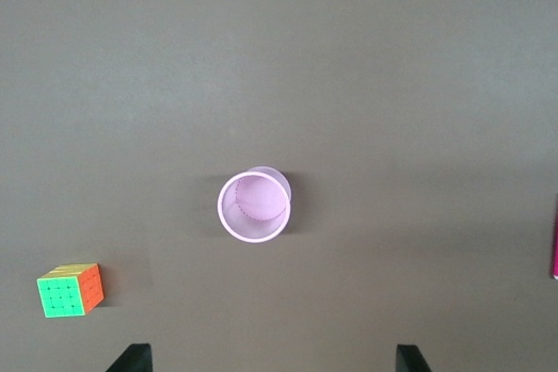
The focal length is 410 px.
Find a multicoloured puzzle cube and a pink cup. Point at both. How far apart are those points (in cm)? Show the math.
Multicoloured puzzle cube: at (70, 290), depth ≈ 58.1 cm
Pink cup: at (253, 201), depth ≈ 60.3 cm
Difference in the image plane ≈ 28.6 cm
Depth difference = 60.3 - 58.1 = 2.2 cm
Straight-line distance = sqrt(difference in the image plane^2 + depth difference^2) = sqrt(28.6^2 + 2.2^2) = 28.7 cm
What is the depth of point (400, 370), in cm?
14.4
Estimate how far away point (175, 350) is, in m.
0.66
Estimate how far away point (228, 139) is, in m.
0.59
